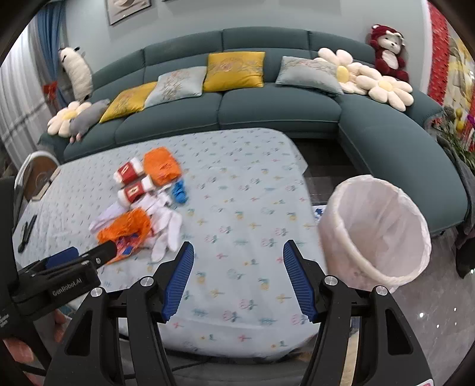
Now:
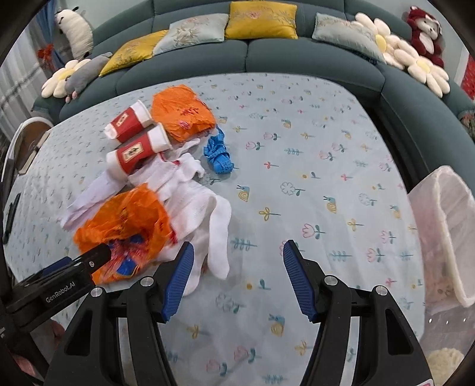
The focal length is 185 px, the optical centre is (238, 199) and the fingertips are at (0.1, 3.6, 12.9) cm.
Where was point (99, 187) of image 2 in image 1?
[114, 210]
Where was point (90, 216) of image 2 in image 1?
[107, 225]
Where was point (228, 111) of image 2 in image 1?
[190, 165]
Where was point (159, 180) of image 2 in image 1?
[147, 205]
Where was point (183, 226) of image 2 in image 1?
[157, 228]
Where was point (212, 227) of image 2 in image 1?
[170, 229]
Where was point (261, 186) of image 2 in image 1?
[200, 208]
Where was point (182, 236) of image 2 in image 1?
[157, 232]
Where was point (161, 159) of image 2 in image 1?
[149, 195]
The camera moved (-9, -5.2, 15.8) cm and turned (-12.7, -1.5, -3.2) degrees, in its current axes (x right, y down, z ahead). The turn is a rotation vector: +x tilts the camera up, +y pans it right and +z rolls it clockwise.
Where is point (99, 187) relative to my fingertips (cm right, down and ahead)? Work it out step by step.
Same point in image 1: (114, 210)
Lens distortion: too large to triangulate
Estimated depth ≈ 18.5 cm
Right of the camera ≈ -17.7 cm
Down from the camera ≈ -1.5 cm
Offset = (right, down, depth) - fingertips = (-17.7, -1.5, 18.5) - (0.1, 3.6, 12.9) = (-17.8, -5.1, 5.6) cm
If I closed now, would that point be between the fingertips? no
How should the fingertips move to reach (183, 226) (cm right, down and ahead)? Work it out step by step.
Same point in image 1: (157, 228)
Lens distortion: too large to triangulate
Estimated depth ≈ 16.4 cm
Right of the camera ≈ -5.1 cm
Down from the camera ≈ 2.5 cm
Offset = (right, down, depth) - fingertips = (-5.1, 2.5, 16.4) - (0.1, 3.6, 12.9) = (-5.2, -1.1, 3.5) cm
If I closed now, would that point be between the fingertips? no
